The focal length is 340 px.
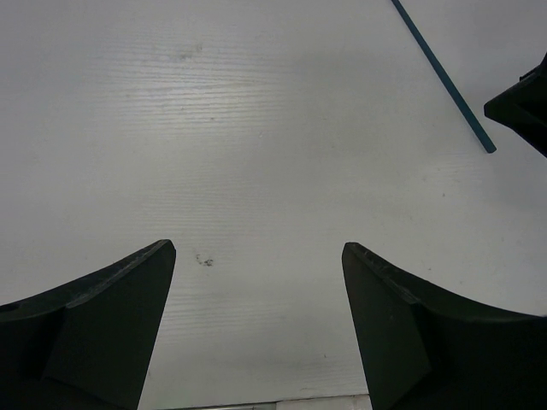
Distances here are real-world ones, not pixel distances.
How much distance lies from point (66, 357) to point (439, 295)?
0.295 feet

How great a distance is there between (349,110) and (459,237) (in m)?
0.163

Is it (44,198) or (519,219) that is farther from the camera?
(519,219)

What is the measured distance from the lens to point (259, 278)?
30.8 centimetres

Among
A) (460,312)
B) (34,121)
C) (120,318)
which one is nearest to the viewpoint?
(460,312)

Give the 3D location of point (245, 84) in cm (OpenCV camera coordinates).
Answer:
(-2.2, -11.2, 29.9)

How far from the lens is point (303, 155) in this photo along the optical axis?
12.05 inches

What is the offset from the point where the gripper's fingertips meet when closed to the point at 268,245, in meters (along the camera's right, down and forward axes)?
(0.004, 0.015, 0.158)

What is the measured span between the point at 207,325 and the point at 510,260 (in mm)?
302

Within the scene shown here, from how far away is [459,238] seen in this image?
0.321m

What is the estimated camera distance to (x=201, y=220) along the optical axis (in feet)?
0.990

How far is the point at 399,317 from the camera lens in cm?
8.6

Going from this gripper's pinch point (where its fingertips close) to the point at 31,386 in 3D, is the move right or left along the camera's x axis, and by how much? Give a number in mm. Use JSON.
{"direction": "left", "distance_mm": 41}

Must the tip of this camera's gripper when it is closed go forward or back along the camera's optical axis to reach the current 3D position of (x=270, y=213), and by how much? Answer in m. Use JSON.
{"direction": "forward", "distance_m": 0.157}

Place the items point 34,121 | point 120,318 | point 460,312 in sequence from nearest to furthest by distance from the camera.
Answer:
point 460,312 → point 120,318 → point 34,121

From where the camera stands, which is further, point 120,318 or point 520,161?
point 520,161

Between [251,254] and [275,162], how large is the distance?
0.087 meters

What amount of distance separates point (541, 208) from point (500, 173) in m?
0.056

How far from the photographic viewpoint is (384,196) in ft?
1.029

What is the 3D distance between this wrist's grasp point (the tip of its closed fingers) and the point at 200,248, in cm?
16.5

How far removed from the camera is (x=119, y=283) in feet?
0.318

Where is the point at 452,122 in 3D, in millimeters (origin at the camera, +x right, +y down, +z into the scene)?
(174, -84, 315)

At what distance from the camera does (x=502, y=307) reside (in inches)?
12.93

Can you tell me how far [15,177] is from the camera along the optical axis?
11.31 inches

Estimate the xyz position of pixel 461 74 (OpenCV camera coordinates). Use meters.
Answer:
(0.181, -0.129, 0.314)

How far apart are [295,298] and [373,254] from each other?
0.200 meters
